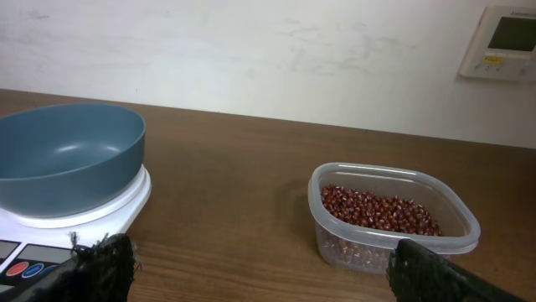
[request] How far do the fingertips need to slide left or right to match up with the scale at (36, 244)? No need to be exact.
[reply] Left 22 cm.
[request] What direction, left or right, puts the gripper in line with the bowl at (71, 145)?
[reply] Left.
[request] what is distance of the bowl at (71, 145) to the camera
No need to be exact.
[reply] 36 cm.
[request] Along the approach axis only, how far from the fingertips to the scale at (36, 244)? No need to be exact.
[reply] 13 cm.
